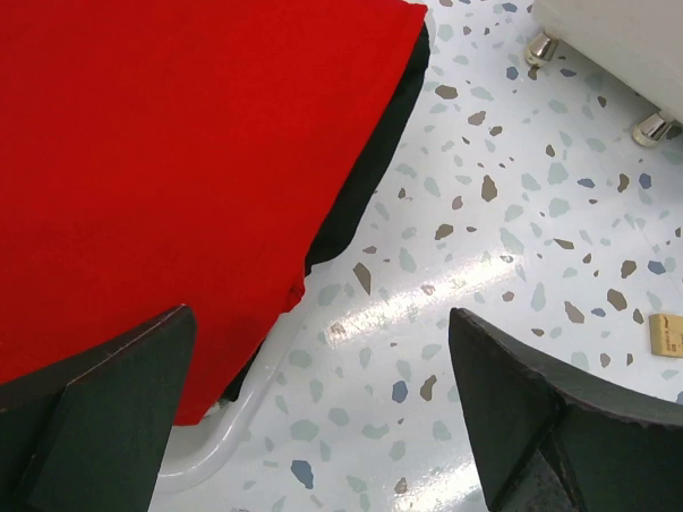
I need to center on the white case @ [219, 453]. Shift left or right?
Answer:
left
